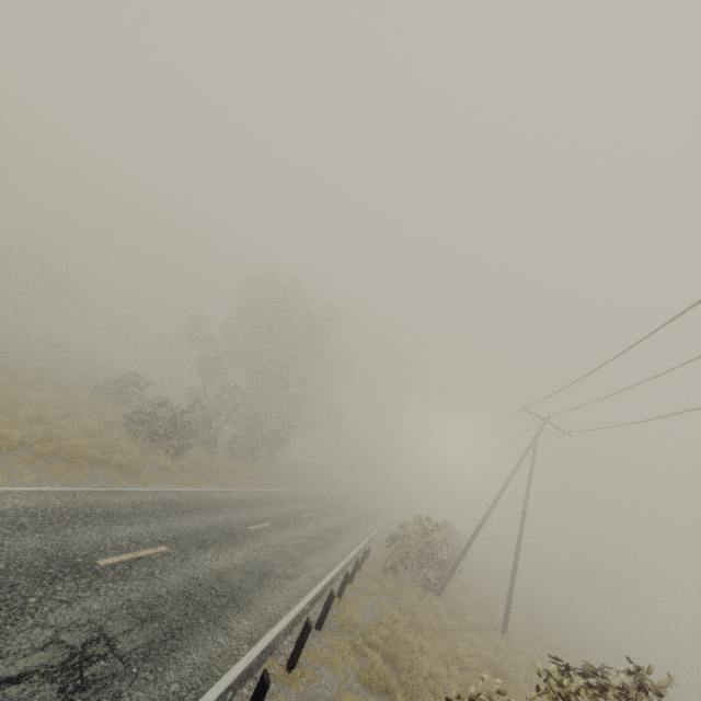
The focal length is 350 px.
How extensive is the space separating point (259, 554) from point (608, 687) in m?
10.2

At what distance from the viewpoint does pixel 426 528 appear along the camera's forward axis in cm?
2028

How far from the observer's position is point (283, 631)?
344 inches

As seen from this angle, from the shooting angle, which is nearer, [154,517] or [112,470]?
[154,517]

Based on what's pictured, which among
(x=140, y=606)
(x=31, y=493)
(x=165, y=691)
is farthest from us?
(x=31, y=493)

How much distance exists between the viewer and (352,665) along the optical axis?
8.95 m

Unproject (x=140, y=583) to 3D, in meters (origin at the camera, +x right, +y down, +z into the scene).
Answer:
(-4.52, 5.02, 7.55)

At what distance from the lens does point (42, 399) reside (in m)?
17.2

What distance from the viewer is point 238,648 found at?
23.7 ft

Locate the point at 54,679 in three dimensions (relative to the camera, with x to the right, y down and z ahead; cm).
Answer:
(-401, 446, 475)

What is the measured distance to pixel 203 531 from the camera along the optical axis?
11.8m

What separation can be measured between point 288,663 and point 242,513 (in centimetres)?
905

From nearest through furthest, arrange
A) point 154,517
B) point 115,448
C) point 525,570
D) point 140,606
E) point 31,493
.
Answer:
point 140,606 → point 31,493 → point 154,517 → point 115,448 → point 525,570

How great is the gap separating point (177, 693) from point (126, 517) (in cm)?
598

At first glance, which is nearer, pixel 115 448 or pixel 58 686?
pixel 58 686

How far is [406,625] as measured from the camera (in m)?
12.9

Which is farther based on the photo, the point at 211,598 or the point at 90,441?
the point at 90,441

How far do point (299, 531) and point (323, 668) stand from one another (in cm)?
950
